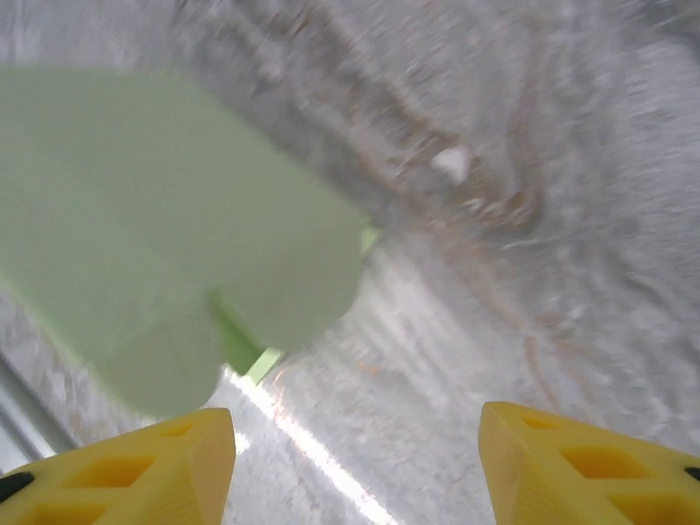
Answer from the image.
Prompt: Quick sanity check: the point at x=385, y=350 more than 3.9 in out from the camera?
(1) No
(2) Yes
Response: 2

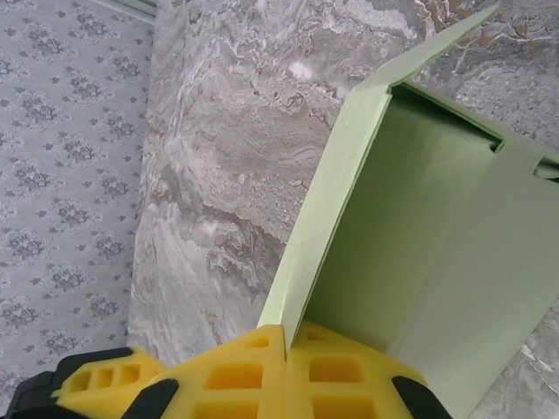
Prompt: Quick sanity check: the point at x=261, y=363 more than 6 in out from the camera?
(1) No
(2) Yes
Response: 1

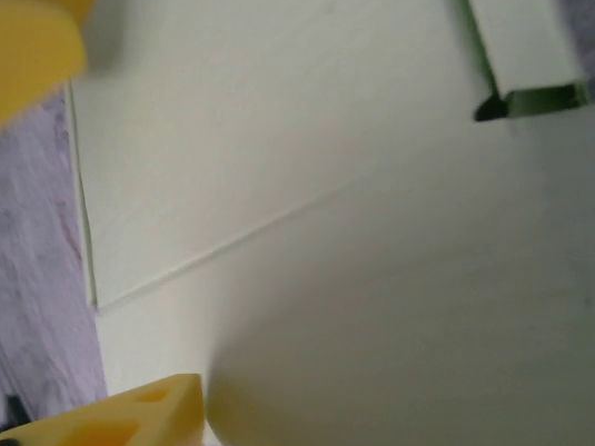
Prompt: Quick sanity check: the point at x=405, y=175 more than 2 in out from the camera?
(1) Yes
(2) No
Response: 1

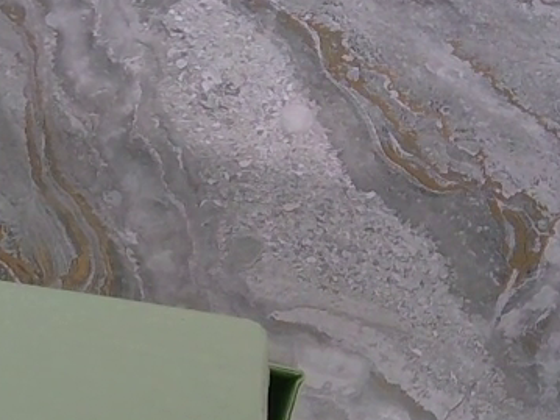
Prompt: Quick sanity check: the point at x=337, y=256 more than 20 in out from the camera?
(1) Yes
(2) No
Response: 2

